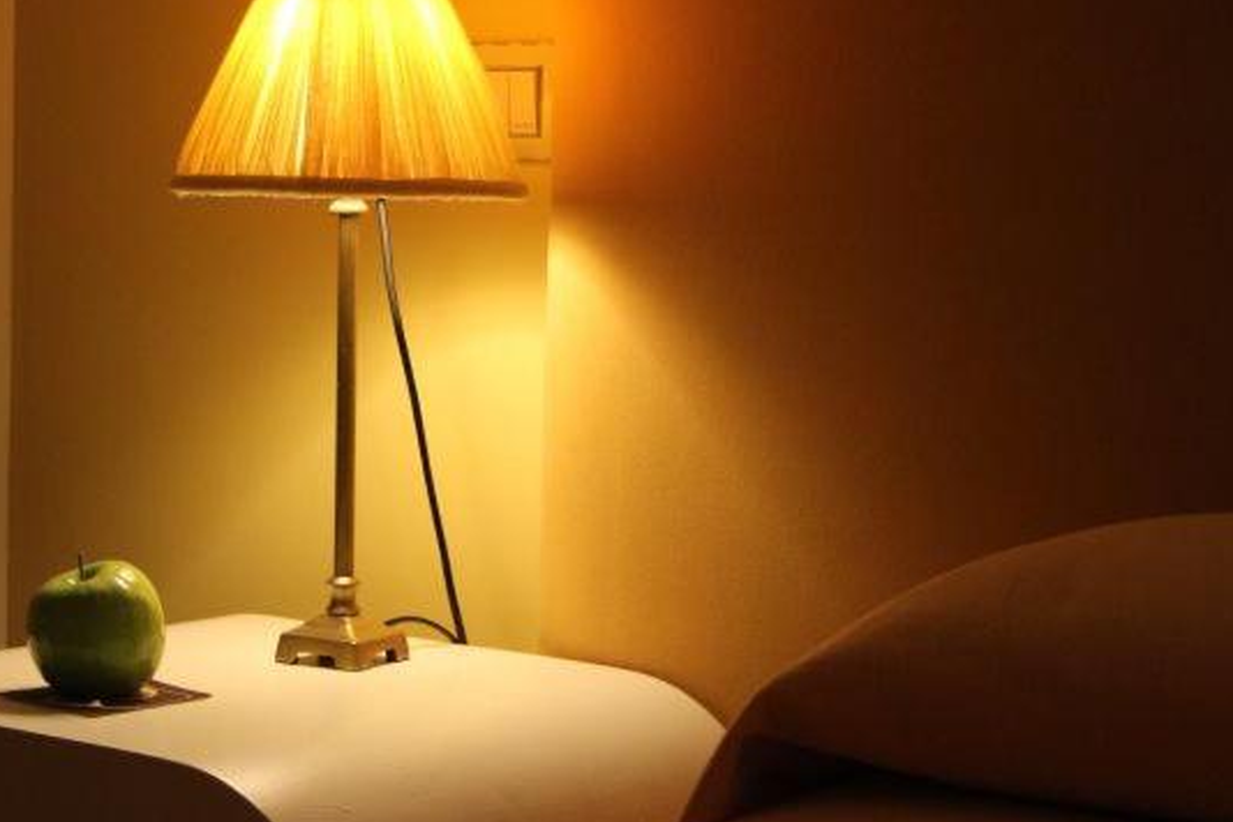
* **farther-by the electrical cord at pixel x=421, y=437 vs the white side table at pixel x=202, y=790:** 1.5 ft
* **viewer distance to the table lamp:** 6.4 ft
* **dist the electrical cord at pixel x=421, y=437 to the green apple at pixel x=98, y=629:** 1.2 ft
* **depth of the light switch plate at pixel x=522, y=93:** 7.2 ft
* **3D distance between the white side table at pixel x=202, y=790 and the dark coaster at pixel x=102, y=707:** 0.5 ft
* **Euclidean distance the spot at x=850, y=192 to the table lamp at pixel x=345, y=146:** 0.9 ft
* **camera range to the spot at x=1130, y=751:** 5.0 ft
